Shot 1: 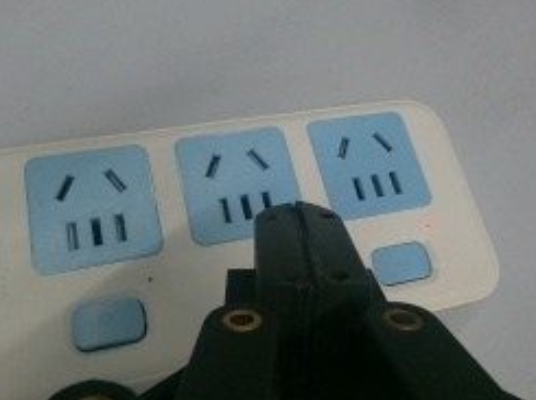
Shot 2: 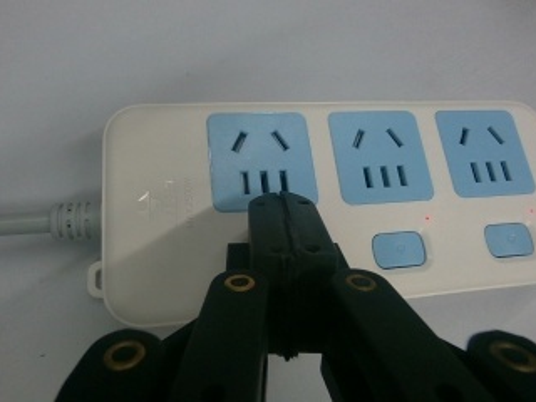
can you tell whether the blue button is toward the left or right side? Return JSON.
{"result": "right"}
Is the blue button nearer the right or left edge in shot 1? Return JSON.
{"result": "left"}
